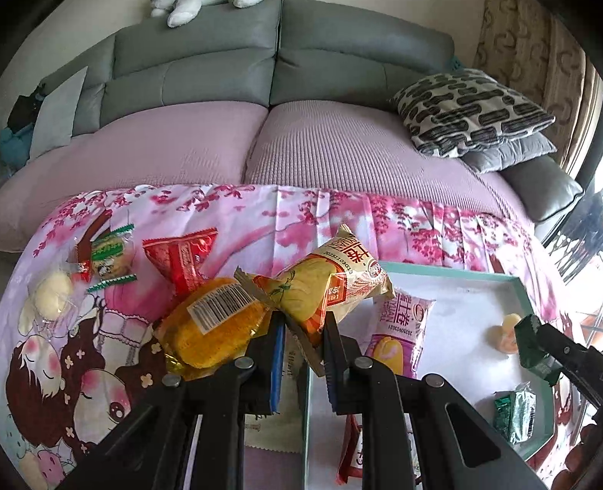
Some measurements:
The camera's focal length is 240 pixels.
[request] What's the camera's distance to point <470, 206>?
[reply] 36.9 cm
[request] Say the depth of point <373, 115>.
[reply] 60.0 cm
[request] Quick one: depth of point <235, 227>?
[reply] 26.0 cm
